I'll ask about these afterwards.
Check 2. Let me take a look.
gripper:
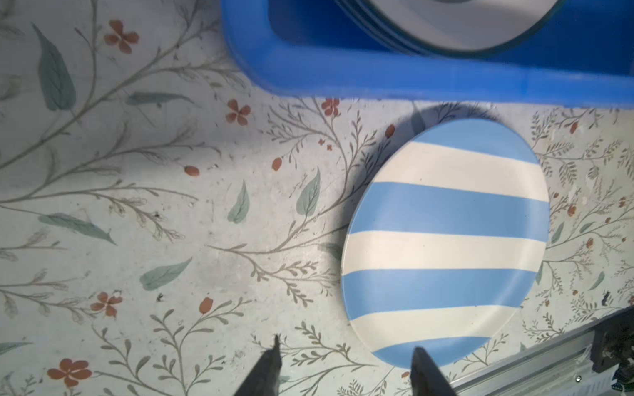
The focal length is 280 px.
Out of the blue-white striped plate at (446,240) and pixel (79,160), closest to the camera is pixel (79,160).
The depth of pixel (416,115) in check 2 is 20.1 centimeters.
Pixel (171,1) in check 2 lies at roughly 15.5 centimeters from the camera.
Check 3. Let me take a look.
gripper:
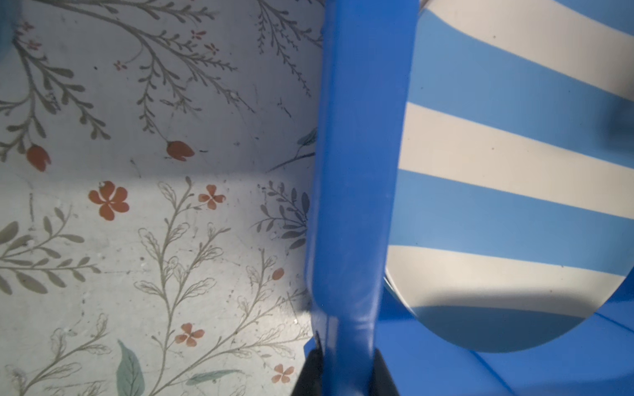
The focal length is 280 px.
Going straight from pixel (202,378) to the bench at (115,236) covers 9.2 centimeters.
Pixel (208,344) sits 16.9 centimeters from the camera.
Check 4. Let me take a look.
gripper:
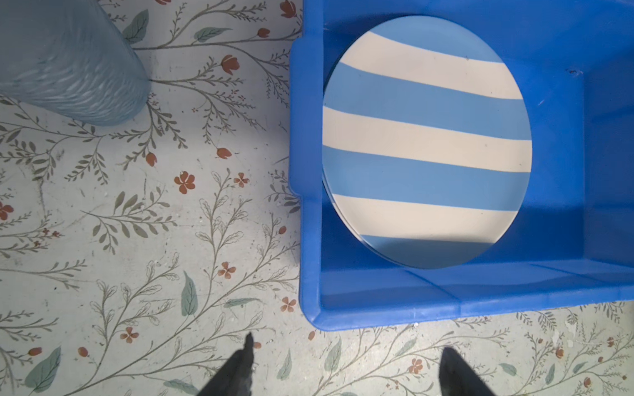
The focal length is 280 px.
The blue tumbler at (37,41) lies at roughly 13.7 centimeters from the camera.
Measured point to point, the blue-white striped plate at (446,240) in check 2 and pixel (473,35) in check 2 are 13.8 centimeters apart.
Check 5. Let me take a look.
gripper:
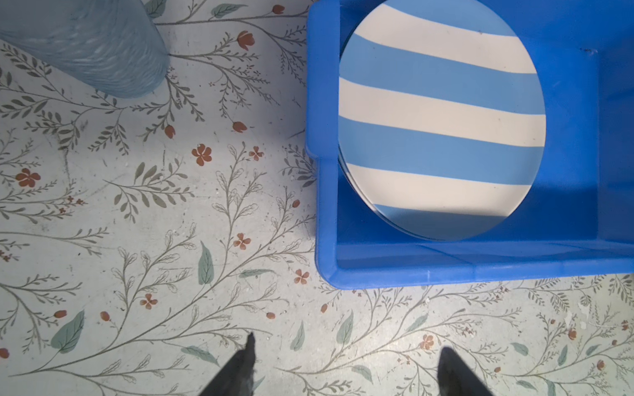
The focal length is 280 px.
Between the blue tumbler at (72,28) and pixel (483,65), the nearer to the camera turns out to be the blue tumbler at (72,28).
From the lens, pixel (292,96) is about 27.0 centimeters away.
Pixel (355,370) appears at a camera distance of 26.8 centimeters.
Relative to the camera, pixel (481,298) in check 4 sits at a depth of 18.5 centimeters.
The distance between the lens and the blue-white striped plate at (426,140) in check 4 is 23.9 centimeters.
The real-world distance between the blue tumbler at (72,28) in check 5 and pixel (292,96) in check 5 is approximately 15.2 centimeters.
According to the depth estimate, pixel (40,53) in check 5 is 17.0 centimeters from the camera.
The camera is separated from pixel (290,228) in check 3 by 16.7 centimeters.
